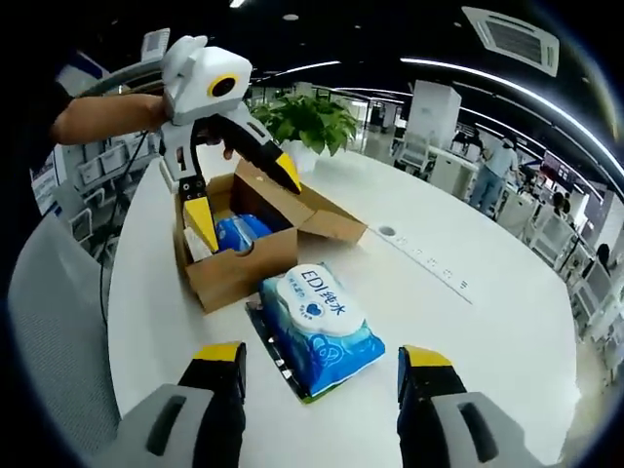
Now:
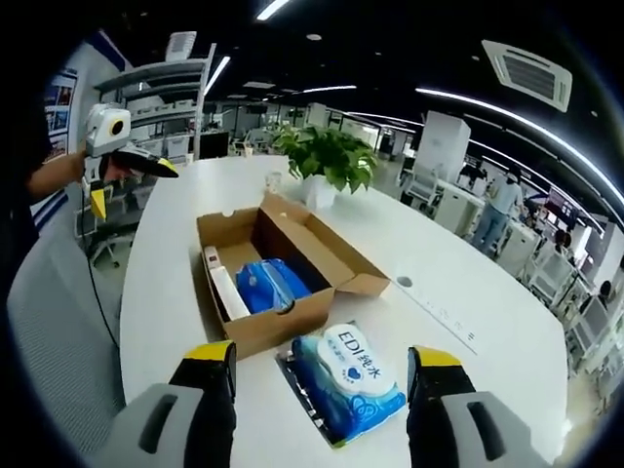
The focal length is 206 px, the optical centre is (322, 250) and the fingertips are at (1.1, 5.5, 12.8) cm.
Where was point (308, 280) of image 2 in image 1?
[275, 228]
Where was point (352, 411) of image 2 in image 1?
[313, 353]
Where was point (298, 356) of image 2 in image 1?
[263, 300]
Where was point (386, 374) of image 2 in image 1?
[353, 312]
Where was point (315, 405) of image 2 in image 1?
[283, 354]
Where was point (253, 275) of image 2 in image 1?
[224, 229]
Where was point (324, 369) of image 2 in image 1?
[283, 307]
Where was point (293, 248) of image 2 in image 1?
[264, 201]
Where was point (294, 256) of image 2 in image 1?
[265, 210]
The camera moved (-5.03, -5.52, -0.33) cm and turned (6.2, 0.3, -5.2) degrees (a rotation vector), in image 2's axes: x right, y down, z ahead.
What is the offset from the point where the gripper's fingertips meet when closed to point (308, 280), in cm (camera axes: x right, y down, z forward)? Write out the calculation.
Match in image 1: (275, 228)
Lens distortion: small
Corrected for the turn = (275, 228) rotated by (-6.2, -0.3, 5.2) degrees = (275, 246)
Parallax in y = 246 - 280 = -34 px
Pixels from centre = 246 - 250 = -4 px
Depth = (focal length · move down - pixels from centre · move ahead) / parallax = (206 · (-5.52) - (-4) · (-0.33)) / (-34) = (-1137.12 - 1.32) / (-34) = -1138.44 / (-34) = 33.5 cm
Right of the camera = (x - centre x) · depth / focal length = (308 - 322) · 33.5 / 206 = -2.3 cm
Down from the camera = (y - centre y) · depth / focal length = (280 - 250) · 33.5 / 206 = 4.9 cm
From the fingertips = (right, down, depth) - fingertips = (-2.3, 4.9, 33.5) - (1.1, 5.5, 12.8) = (-3.4, -0.6, 20.7) cm
Between the fingers? no
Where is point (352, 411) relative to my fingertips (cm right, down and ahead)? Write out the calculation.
Match in image 1: (313, 353)
Lens distortion: too large to triangulate
Depth by eye ≈ 16.4 cm
Right of the camera ≈ 3.1 cm
Down from the camera ≈ 16.7 cm
From the fingertips = (right, down, depth) - fingertips = (3.1, 16.7, 16.4) - (1.1, 5.5, 12.8) = (2.0, 11.2, 3.6) cm
Between the fingers? no
